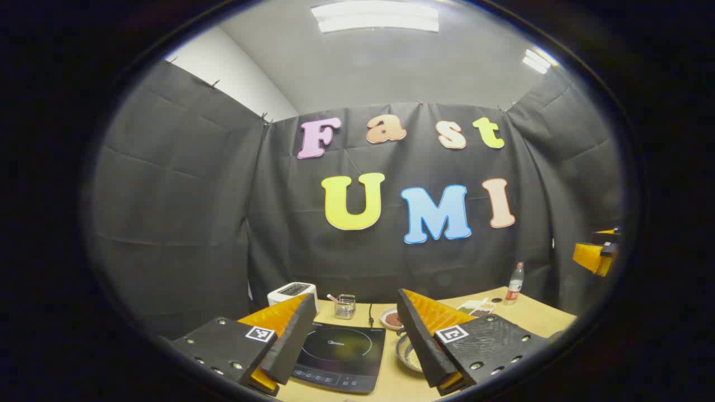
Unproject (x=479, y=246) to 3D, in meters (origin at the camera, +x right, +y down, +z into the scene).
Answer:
(0.677, 0.263, 0.799)

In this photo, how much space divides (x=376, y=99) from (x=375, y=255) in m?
2.552

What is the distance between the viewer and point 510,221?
0.767 meters

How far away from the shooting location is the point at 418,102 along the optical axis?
104.0 centimetres

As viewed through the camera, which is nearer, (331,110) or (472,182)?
(472,182)

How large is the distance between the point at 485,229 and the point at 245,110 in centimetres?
194.7

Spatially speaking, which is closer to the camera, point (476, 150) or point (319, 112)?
point (476, 150)

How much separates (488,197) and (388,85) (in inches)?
88.41

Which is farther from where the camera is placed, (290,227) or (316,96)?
(316,96)

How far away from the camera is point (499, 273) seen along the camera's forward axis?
0.717 meters

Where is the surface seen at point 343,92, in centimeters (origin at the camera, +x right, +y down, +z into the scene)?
(-21.5, -192.0, 218.7)

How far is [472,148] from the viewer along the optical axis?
933mm

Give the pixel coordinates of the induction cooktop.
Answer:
[341, 354]

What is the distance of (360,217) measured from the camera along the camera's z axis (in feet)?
3.125

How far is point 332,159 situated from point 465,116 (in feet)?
3.433

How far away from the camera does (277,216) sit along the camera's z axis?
3.355 feet

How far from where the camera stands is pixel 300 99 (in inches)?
90.73

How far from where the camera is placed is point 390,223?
36.75 inches
